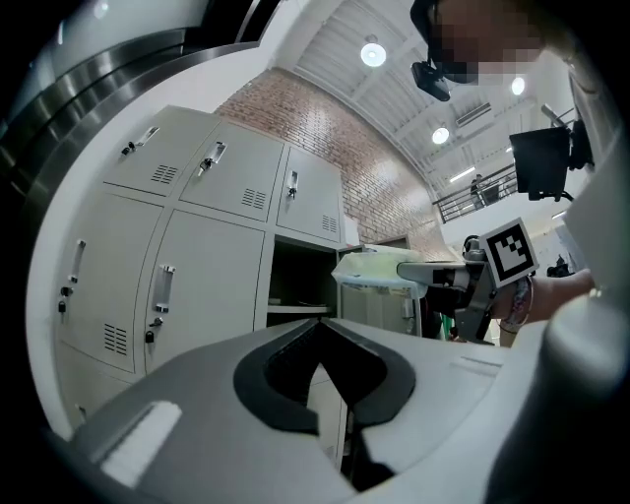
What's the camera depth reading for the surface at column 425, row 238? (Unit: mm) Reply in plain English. Depth: 2500 millimeters.
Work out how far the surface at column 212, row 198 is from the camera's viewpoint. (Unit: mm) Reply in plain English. The camera is 354 millimeters from the surface at column 212, row 198.
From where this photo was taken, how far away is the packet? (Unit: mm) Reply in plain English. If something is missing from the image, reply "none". Roughly 242 millimeters from the viewpoint.
